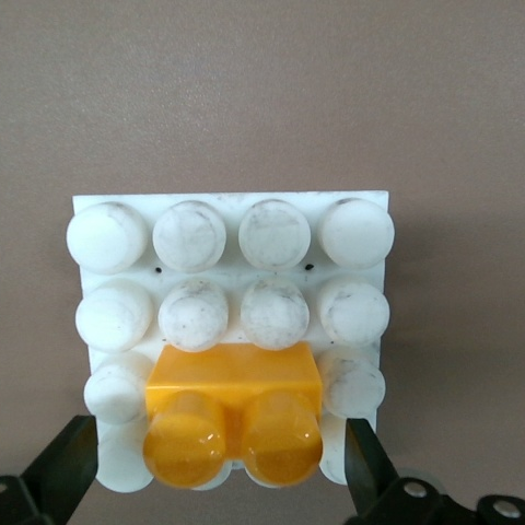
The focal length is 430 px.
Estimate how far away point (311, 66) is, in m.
0.17
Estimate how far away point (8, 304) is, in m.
0.18
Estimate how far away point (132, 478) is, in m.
0.17
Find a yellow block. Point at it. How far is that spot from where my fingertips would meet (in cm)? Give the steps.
Where the fingertips would meet: pixel (222, 427), depth ≈ 16.4 cm
Yellow block: pixel (228, 401), depth ≈ 14.9 cm
Ahead = object depth − fingertip depth = 14.9 − 16.4 = -1.5 cm
Right of the fingertips ≈ 0.3 cm
Down from the fingertips ≈ -1.5 cm
Distance = √(ahead² + right² + down²) = √((-1.5)² + 0.3² + (-1.5)²) = 2.1 cm
